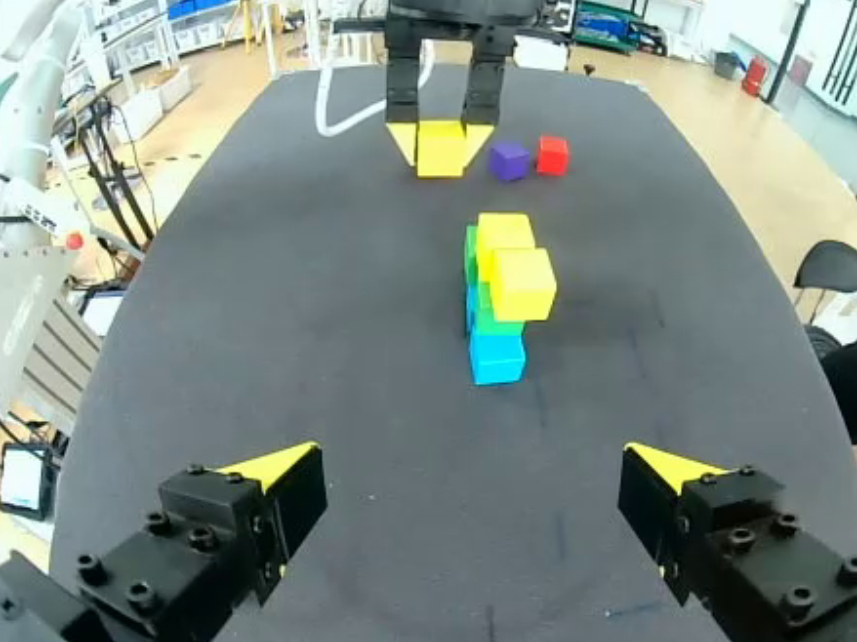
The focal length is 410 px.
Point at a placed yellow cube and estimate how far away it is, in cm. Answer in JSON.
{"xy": [442, 139], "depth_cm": 25.6}
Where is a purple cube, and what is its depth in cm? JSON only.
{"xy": [510, 159], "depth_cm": 40.1}
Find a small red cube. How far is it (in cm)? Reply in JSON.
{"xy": [555, 149], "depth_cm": 41.5}
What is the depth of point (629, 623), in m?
0.178
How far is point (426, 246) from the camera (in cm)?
35.1
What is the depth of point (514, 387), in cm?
27.5
